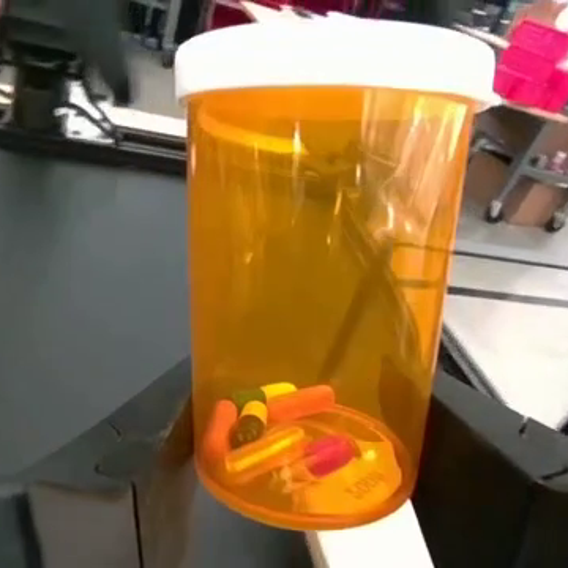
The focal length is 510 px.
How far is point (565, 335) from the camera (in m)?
2.453
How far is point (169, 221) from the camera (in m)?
0.515
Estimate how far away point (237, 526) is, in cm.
27.6
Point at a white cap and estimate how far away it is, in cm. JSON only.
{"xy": [327, 52], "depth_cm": 6.4}
